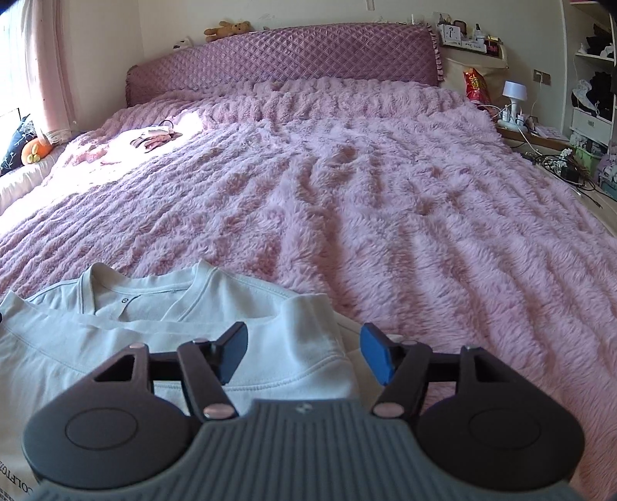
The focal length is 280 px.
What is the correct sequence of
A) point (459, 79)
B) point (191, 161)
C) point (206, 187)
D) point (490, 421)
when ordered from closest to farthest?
1. point (490, 421)
2. point (206, 187)
3. point (191, 161)
4. point (459, 79)

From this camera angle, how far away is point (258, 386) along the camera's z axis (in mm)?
175

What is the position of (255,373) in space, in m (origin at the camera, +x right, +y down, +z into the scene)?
(-0.033, 0.077, 0.185)

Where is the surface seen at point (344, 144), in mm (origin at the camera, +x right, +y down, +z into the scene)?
(100, -294, 688)

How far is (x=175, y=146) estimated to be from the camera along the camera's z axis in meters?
0.922

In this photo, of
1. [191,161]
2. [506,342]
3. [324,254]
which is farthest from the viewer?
[191,161]

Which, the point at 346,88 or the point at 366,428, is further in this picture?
the point at 346,88

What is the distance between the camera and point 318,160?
55.8 centimetres

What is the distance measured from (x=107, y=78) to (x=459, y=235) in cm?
210.8

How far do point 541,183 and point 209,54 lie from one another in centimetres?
178.2

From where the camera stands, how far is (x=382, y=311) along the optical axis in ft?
0.740

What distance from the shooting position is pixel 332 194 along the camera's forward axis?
1.385ft

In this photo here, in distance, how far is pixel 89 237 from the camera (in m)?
0.408

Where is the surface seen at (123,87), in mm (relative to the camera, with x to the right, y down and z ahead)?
(-1262, -1207, 1452)

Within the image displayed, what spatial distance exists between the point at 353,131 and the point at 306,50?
90.5cm

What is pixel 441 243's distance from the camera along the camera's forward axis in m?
0.298

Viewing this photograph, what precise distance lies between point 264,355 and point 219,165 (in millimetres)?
580

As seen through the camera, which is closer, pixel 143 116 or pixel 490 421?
pixel 490 421

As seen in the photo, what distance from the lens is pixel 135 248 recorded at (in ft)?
1.179

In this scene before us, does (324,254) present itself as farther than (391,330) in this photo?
Yes

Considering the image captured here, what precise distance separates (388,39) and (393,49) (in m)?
0.065

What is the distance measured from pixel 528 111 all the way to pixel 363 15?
1.259 meters

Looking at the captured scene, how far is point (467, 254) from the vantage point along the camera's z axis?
27.7 cm
